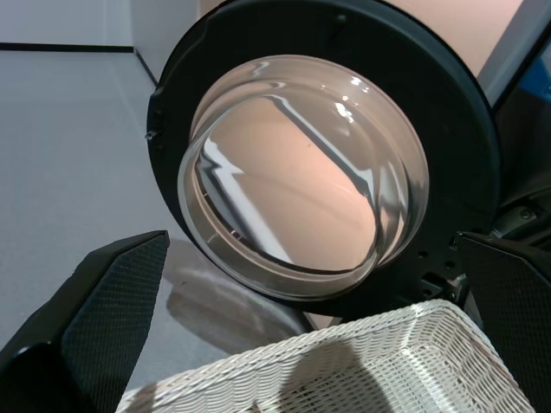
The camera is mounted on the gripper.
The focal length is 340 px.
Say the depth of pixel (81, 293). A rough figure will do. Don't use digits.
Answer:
seven centimetres
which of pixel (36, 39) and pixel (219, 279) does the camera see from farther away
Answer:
pixel (36, 39)
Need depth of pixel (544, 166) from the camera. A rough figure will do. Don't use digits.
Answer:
thirty-three centimetres
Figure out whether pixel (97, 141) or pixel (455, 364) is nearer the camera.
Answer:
pixel (455, 364)
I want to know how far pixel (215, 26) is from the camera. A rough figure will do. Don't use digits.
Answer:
thirty-three centimetres
